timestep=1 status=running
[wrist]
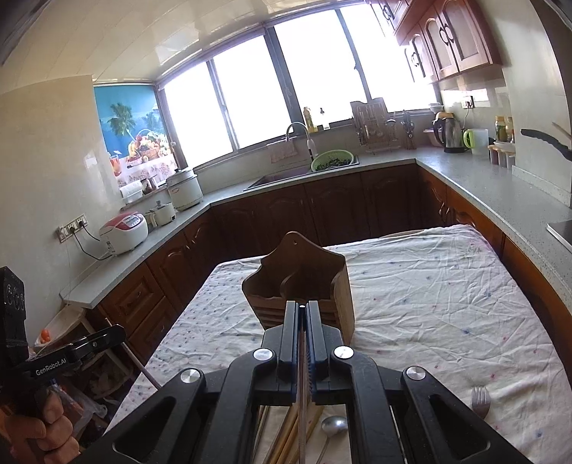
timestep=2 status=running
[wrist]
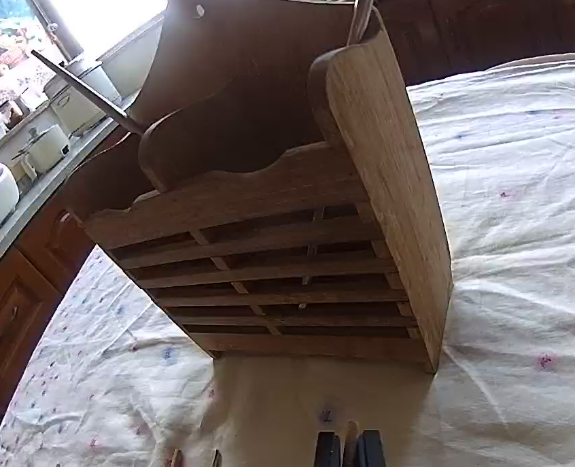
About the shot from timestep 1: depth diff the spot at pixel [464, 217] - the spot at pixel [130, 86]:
-1.0 metres.
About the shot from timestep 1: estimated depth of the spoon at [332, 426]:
0.2 metres.
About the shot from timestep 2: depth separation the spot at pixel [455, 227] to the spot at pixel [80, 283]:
0.2 metres.
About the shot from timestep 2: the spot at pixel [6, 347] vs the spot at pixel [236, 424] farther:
The spot at pixel [6, 347].
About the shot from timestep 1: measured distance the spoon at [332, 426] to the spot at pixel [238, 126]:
2.4 metres.
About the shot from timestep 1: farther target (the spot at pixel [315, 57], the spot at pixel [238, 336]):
The spot at pixel [315, 57].
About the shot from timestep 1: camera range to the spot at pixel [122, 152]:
1.6 metres.
